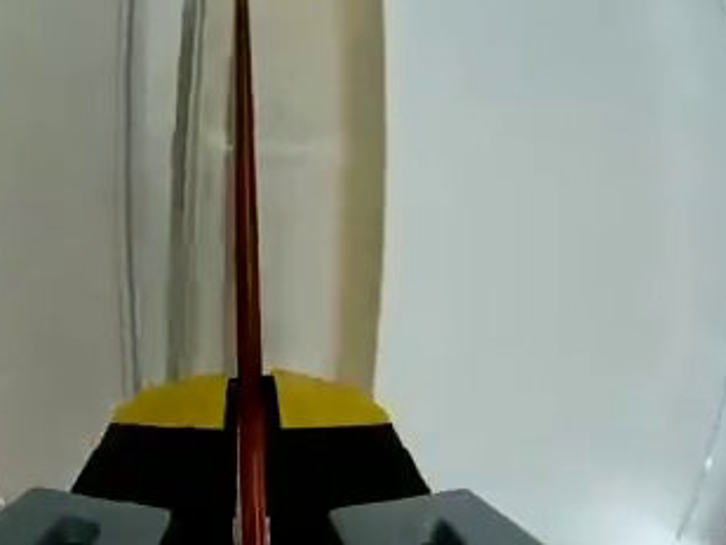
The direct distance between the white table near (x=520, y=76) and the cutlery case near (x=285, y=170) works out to 10.8 cm.
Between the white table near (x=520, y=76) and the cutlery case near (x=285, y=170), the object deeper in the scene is the white table.
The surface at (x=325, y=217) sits 14.3 cm from the camera.
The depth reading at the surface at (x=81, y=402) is 12.6 cm.
